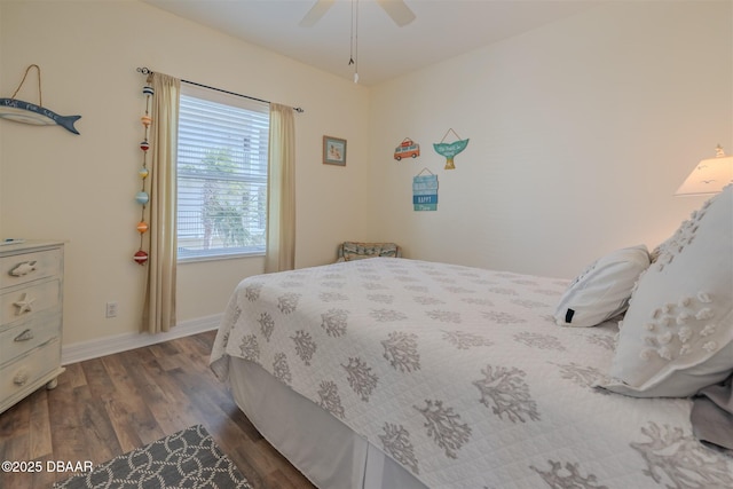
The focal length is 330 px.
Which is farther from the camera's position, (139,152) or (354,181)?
(354,181)

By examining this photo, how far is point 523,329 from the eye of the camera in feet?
3.63

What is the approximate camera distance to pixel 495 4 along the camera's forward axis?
2.43m

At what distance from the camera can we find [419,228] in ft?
12.0

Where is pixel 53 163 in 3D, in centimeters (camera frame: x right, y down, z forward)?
(-211, -55, 222)

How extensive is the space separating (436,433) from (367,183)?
356cm

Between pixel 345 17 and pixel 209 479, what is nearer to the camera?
pixel 209 479

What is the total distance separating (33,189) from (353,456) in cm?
260

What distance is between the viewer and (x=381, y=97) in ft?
13.1

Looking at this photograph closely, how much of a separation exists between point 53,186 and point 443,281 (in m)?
2.65

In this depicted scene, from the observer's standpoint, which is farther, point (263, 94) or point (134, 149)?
point (263, 94)

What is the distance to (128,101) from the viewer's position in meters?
2.48

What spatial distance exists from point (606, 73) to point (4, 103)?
4002 millimetres

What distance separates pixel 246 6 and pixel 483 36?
6.47 ft

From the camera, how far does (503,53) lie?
2.95 m

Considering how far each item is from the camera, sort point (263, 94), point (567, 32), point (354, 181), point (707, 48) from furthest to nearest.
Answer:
point (354, 181)
point (263, 94)
point (567, 32)
point (707, 48)

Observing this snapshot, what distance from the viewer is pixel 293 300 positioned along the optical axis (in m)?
1.43

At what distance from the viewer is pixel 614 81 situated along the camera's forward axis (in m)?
2.39

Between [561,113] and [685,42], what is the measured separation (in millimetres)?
758

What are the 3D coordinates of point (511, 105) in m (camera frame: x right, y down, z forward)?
(1.28, -1.23, 2.92)

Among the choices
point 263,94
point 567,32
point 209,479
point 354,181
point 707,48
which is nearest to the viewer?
point 209,479

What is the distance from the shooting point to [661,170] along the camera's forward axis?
7.36ft

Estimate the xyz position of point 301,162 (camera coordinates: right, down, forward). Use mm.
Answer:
(-696, -887, 3539)
